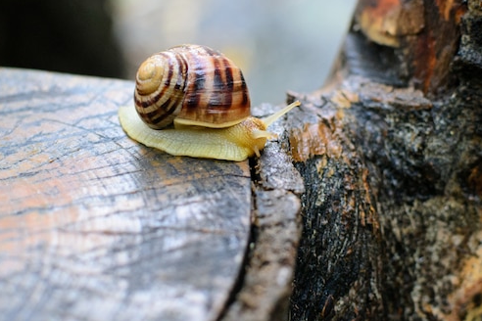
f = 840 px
Q: Check the length of the spiral shell at (190, 89).
A: 22 mm
Q: Where along the depth axis is the spiral shell at (190, 89), counting from the camera?
A: 165 mm
